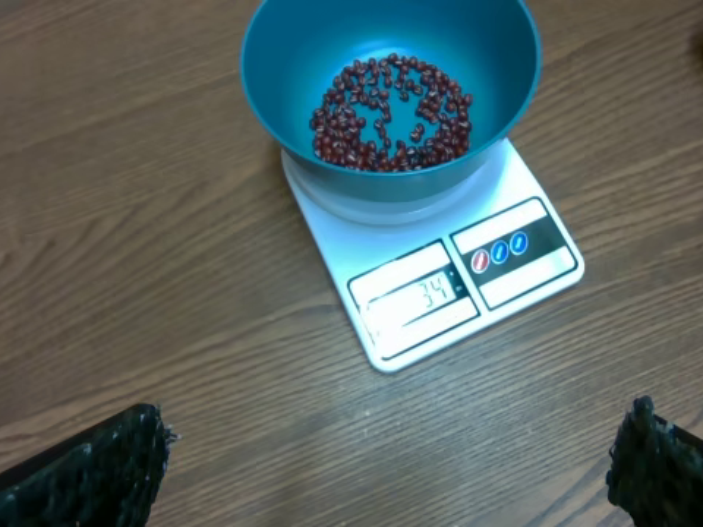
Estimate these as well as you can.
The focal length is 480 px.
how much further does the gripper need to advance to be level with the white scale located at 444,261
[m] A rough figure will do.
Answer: Approximately 0.20 meters
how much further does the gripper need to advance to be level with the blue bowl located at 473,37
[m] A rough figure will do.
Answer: Approximately 0.28 meters
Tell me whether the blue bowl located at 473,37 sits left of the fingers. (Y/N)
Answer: N
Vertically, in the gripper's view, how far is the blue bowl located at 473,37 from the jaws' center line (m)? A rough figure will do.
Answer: Up 0.07 meters
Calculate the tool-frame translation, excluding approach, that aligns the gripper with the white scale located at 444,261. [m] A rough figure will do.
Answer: Right 0.03 meters / down 0.06 meters
